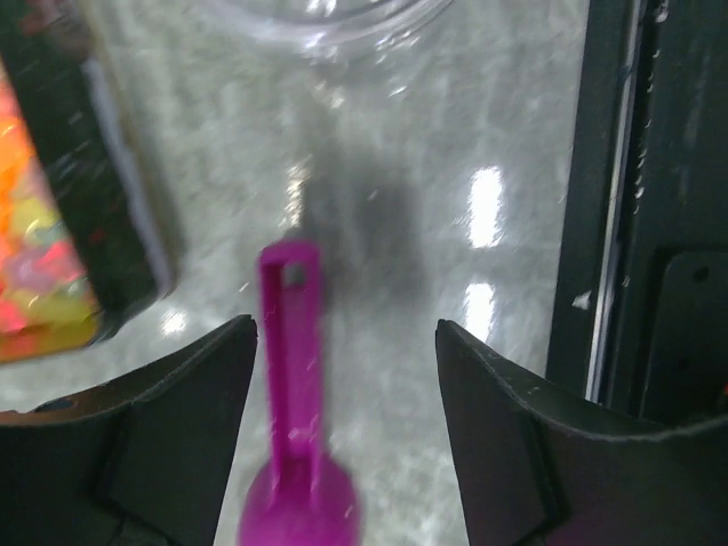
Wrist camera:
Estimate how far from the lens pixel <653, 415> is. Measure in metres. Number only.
0.199
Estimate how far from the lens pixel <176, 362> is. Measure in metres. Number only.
0.101
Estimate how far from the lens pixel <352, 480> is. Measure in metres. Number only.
0.226
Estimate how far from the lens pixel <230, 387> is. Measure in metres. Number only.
0.122
